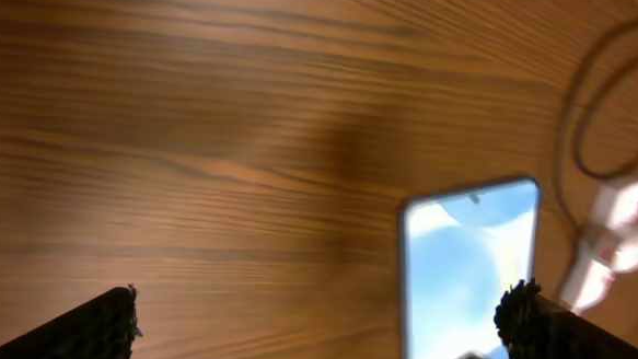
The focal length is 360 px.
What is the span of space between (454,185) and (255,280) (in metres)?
0.207

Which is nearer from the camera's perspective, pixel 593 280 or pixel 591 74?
pixel 591 74

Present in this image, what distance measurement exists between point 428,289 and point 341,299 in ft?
0.601

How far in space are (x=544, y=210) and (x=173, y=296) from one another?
1.358 ft

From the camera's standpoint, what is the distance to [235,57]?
0.219m

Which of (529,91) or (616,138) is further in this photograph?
(616,138)

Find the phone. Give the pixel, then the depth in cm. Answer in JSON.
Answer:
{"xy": [466, 270], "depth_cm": 18.7}

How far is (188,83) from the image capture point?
215 millimetres

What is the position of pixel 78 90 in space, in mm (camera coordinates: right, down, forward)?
(-135, -50, 194)

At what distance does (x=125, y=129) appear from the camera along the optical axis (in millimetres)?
212

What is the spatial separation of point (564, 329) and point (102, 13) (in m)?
0.232

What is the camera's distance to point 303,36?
9.08 inches

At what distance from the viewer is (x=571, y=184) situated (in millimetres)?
425

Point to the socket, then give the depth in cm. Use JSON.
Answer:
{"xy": [614, 231], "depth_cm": 45.2}

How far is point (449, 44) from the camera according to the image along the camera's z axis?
27.7 cm

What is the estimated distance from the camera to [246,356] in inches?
13.15

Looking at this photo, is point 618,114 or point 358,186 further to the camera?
point 618,114

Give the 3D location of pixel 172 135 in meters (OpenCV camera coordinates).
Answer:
(-0.094, -0.028, 0.224)

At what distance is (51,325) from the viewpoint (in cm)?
6.6
